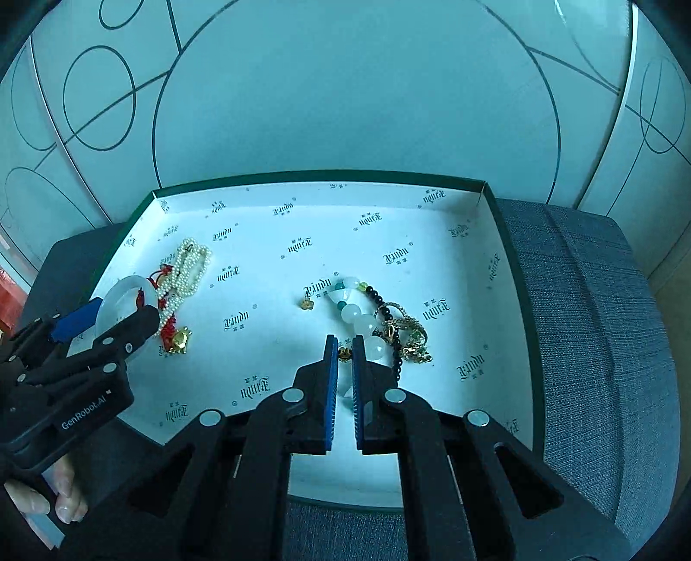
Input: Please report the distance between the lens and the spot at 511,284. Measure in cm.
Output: 14 centimetres
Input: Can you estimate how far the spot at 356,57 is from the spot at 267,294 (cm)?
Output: 20 centimetres
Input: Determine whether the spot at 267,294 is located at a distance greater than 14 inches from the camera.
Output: no
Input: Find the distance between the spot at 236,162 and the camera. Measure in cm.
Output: 24 centimetres
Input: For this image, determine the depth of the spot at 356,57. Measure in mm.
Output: 159 millimetres
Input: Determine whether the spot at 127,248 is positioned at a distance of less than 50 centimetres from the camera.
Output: yes
